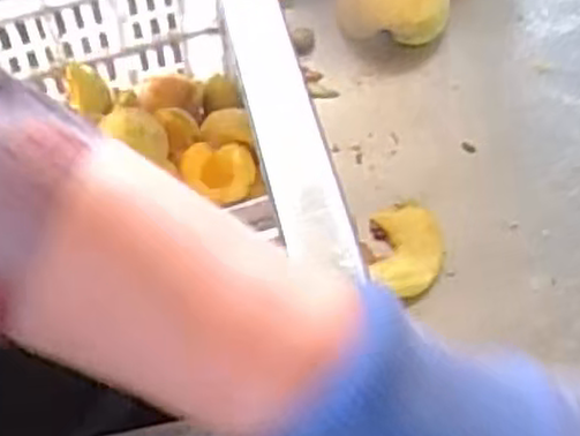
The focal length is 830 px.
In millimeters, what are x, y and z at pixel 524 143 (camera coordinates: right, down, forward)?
(119, -38, 415)

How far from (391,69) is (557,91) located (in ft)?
0.295

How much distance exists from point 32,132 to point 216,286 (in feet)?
0.204

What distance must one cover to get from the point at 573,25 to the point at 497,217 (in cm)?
15.5

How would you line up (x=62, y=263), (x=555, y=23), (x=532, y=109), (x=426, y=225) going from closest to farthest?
(x=62, y=263)
(x=426, y=225)
(x=532, y=109)
(x=555, y=23)

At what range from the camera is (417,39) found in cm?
45.4

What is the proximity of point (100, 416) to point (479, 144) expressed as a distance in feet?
0.775

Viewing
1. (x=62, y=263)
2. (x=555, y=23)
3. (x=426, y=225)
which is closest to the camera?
(x=62, y=263)

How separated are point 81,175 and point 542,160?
0.268m

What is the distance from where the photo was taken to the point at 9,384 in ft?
1.305

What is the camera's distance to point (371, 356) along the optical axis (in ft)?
0.625

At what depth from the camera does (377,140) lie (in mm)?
416

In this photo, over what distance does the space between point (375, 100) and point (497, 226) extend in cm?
10.0

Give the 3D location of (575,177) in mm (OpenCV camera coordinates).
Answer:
(140, -20, 401)

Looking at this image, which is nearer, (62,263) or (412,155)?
(62,263)

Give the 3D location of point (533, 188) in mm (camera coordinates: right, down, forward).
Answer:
(118, -14, 398)

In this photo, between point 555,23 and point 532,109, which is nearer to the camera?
point 532,109

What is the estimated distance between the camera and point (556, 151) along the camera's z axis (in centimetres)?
41.1

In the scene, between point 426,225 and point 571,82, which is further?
point 571,82

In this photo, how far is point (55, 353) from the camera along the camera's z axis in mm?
225

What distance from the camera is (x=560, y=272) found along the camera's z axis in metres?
0.367

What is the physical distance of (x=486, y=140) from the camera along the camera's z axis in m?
0.416

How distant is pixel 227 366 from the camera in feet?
0.656
